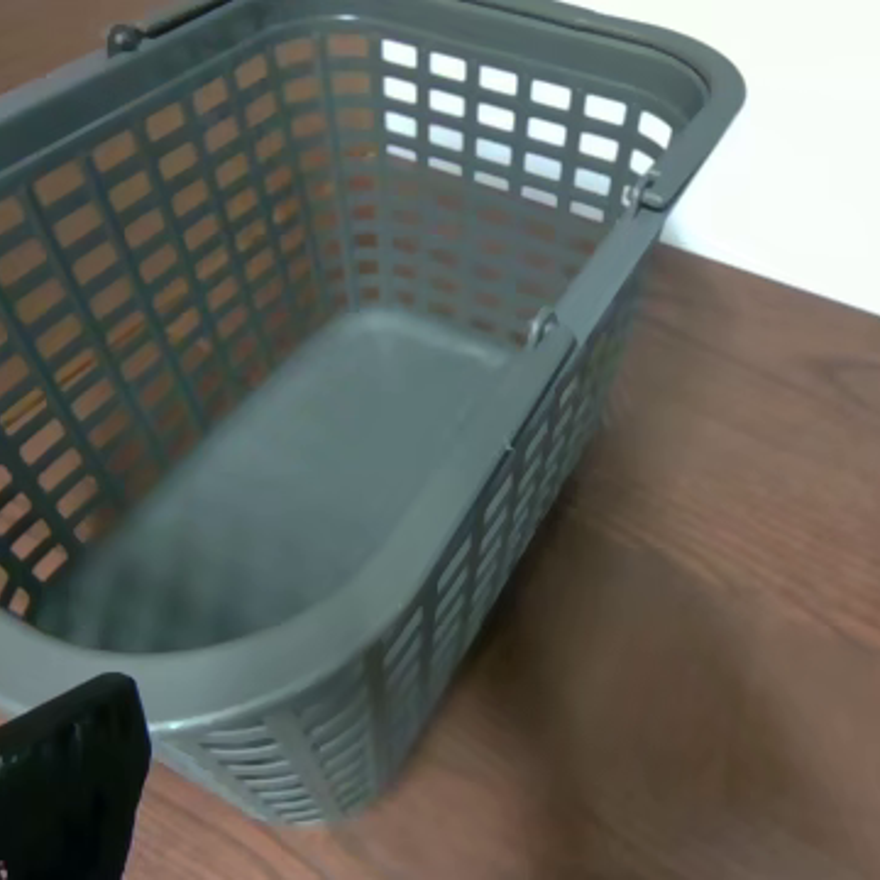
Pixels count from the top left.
Estimate how far the basket at (182, 319) sits to the left or right of the gripper tips.
Options: right 8.2 inches | left 8.2 inches
left 8.2 inches
how much further forward from fingertips to the basket at (182, 319)
Options: 15.5 inches | 8.2 inches
15.5 inches
